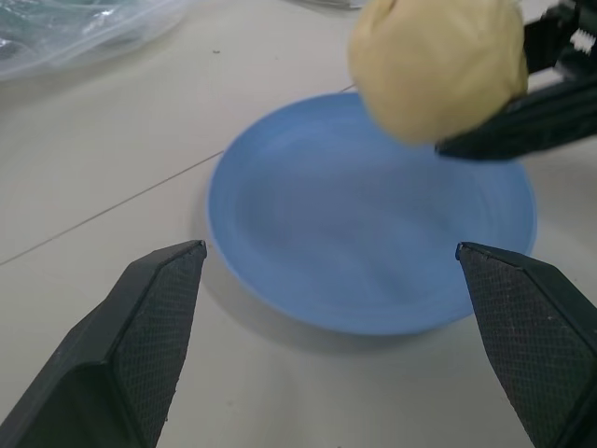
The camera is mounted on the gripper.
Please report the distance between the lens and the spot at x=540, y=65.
The spot at x=540, y=65 sits about 187 mm away.
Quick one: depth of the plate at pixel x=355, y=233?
The depth is 225 mm.
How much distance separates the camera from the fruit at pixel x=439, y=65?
Roughly 125 mm from the viewpoint.
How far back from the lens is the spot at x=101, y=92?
Roughly 369 mm from the viewpoint.
